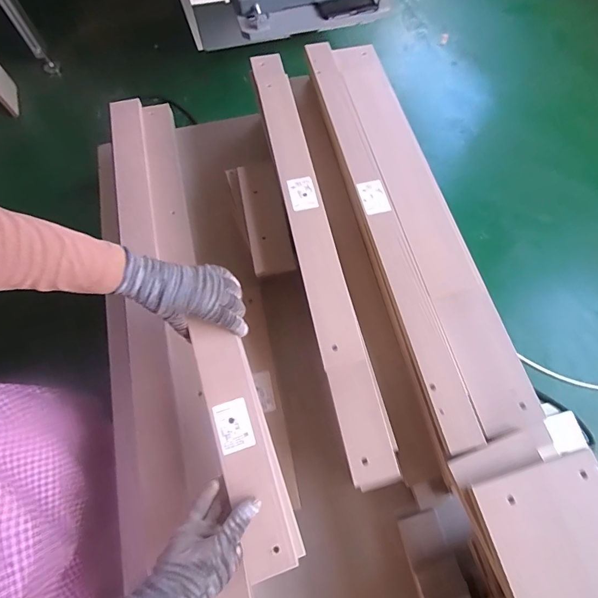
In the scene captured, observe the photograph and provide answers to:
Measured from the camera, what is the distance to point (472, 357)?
1.974 ft

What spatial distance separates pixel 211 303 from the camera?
51.3 cm

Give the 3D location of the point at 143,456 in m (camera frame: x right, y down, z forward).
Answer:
(-0.227, 0.231, 0.615)

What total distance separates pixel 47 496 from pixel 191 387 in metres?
0.235

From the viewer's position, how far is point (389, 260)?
2.145 feet

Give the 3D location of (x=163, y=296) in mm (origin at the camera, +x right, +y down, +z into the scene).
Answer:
(-165, -4, 498)

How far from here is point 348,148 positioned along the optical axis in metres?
0.776

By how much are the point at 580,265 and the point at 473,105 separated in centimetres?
86.5

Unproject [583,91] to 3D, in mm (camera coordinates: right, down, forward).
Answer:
(1393, -1019, 1806)

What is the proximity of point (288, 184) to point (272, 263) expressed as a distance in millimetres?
130

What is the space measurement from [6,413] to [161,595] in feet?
1.136

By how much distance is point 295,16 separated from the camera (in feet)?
3.759

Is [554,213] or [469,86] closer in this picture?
[554,213]

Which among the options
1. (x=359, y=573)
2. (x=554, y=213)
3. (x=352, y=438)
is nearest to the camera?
(x=352, y=438)

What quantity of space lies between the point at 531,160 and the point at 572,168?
21.0cm

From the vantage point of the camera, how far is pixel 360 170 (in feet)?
2.506

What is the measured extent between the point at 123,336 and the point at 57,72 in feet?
6.510

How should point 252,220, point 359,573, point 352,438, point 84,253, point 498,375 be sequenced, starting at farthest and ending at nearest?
point 359,573 > point 252,220 > point 498,375 > point 352,438 > point 84,253

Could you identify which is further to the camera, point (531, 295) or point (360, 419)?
point (531, 295)

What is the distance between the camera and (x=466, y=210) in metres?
1.551

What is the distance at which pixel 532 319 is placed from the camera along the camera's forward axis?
136.7cm

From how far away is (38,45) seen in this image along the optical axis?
178.7cm

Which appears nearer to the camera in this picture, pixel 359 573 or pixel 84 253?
pixel 84 253
